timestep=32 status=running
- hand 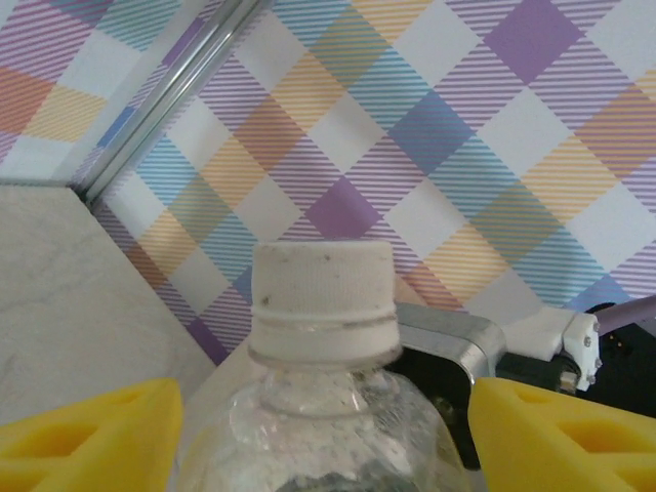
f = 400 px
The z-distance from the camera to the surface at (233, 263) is 27 inches.
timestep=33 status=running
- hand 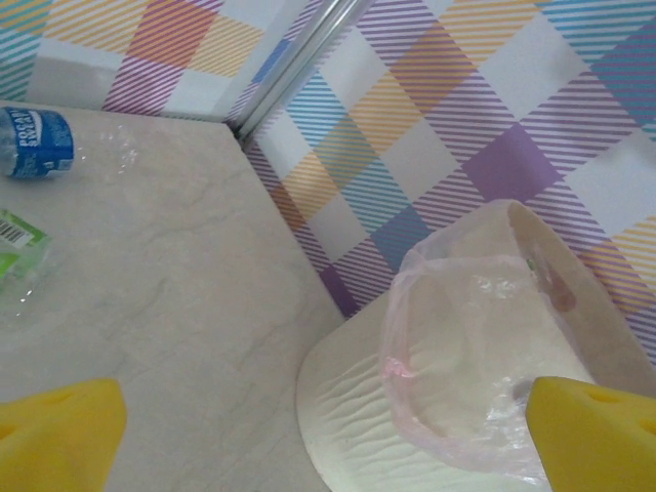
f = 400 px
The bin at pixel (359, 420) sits 15 inches from the camera.
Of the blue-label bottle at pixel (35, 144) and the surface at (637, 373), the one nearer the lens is the blue-label bottle at pixel (35, 144).
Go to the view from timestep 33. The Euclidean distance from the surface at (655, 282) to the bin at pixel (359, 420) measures 15 inches.
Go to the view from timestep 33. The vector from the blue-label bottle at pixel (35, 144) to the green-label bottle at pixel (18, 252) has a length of 5 inches.
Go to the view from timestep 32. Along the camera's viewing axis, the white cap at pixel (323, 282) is 3 inches out.
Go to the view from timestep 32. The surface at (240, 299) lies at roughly 27 inches from the camera.
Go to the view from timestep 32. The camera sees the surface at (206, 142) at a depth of 26 inches.
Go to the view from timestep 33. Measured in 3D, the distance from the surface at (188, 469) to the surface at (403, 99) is 20 inches.
